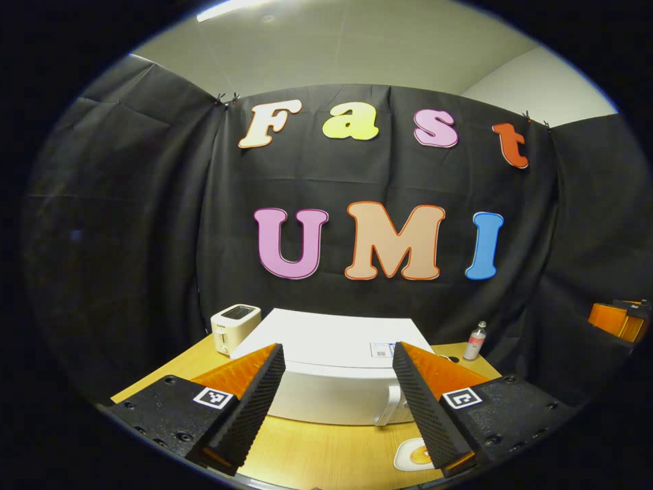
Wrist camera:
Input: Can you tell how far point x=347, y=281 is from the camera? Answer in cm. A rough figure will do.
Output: 75 centimeters.
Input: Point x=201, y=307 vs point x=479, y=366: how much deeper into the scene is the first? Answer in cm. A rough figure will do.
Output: 38 centimeters.
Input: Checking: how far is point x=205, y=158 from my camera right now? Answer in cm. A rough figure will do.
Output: 87 centimeters.
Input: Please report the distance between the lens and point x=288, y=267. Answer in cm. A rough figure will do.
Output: 81 centimeters.
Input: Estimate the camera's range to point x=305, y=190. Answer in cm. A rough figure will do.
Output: 79 centimeters.
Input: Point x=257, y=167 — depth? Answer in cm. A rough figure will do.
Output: 85 centimeters.
